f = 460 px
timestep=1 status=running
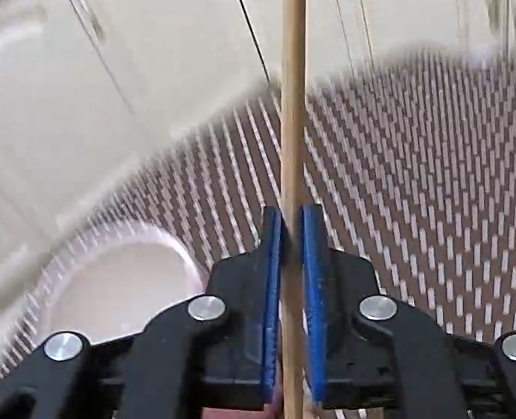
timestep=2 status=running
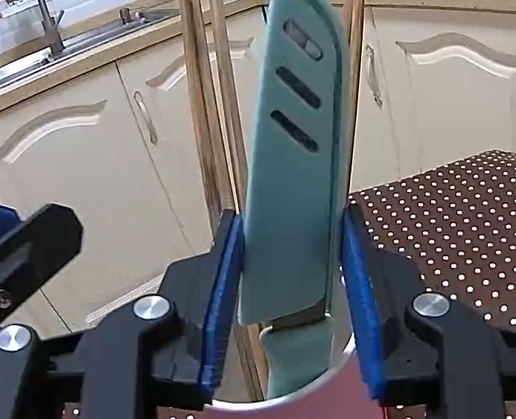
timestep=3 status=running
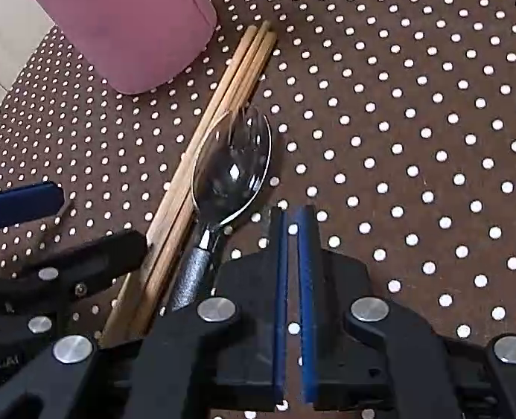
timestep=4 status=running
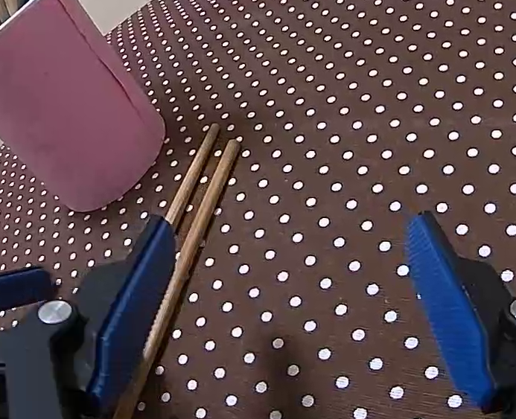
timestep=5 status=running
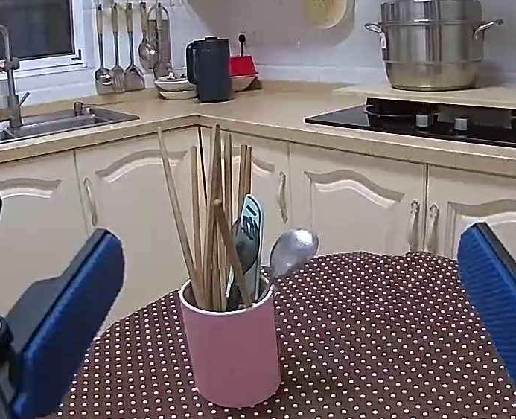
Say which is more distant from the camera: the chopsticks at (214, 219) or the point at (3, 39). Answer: the point at (3, 39)
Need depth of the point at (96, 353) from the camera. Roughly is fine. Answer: 0.46 m
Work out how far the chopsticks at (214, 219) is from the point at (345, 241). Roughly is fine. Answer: 0.73 m
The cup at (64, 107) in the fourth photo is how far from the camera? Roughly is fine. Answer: 0.20 m
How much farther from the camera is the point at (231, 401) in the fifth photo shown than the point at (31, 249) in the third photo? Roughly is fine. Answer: 0.16 m
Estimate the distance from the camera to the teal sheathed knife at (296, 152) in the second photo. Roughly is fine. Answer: 0.11 m
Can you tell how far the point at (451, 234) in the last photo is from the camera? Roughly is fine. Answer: 0.88 m
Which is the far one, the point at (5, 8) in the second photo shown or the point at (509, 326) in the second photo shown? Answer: the point at (5, 8) in the second photo shown
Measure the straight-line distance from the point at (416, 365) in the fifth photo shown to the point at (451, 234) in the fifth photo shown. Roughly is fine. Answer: 0.53 m
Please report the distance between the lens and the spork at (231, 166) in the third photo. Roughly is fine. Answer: 0.19 m
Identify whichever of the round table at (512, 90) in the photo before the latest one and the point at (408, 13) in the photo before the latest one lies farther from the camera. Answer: the point at (408, 13) in the photo before the latest one
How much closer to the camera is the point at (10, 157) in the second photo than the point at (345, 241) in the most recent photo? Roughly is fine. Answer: 0.18 m
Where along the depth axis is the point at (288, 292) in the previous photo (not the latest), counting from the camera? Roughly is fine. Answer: 0.16 m
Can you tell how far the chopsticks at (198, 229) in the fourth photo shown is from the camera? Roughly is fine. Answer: 0.19 m
